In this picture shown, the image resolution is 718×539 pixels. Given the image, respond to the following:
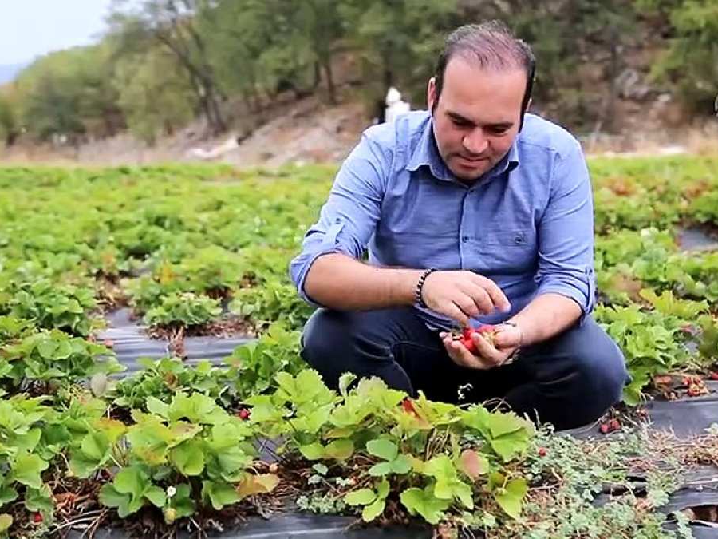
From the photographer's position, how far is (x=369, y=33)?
3360 cm

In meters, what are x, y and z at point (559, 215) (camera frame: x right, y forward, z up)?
(0.59, 3.02, 0.16)

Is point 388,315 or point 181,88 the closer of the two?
point 388,315

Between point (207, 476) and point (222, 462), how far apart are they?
6cm

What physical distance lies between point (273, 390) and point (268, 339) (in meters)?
0.17

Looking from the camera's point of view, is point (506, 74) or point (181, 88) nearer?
point (506, 74)

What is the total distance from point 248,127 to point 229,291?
35.8 m

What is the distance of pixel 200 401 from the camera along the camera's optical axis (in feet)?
7.90

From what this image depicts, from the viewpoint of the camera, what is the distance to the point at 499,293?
2655 millimetres

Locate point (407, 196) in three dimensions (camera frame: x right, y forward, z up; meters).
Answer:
(0.14, 3.05, 0.22)

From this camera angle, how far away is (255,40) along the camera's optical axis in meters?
37.7

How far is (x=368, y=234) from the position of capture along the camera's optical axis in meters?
3.02

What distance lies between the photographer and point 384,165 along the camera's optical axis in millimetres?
3038

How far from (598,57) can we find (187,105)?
17.0m

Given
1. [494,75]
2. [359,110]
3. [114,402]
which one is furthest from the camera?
[359,110]

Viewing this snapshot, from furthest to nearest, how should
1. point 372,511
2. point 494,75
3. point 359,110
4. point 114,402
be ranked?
point 359,110
point 114,402
point 494,75
point 372,511

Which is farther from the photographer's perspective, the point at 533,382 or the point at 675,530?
the point at 533,382

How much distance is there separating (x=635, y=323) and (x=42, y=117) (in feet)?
152

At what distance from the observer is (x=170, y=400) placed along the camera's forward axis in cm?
327

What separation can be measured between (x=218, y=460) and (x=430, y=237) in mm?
1051

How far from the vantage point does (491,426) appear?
2393 mm

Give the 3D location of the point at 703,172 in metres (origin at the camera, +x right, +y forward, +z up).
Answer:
(3.73, 11.12, 1.05)

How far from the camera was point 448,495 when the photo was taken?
2232mm
